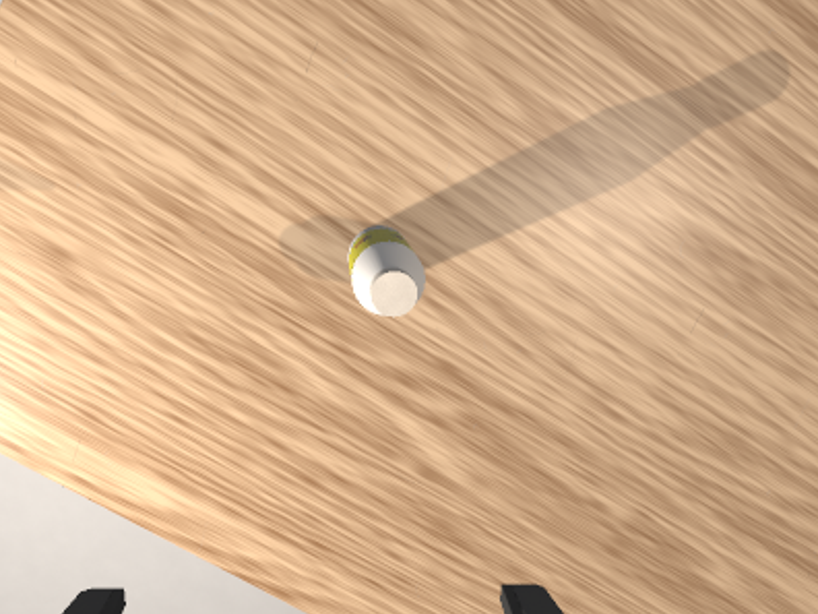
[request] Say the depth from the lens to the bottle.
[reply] 17.1in.
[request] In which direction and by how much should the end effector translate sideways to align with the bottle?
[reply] 1.4in right.
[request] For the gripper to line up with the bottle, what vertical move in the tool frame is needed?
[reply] 0.3in up.
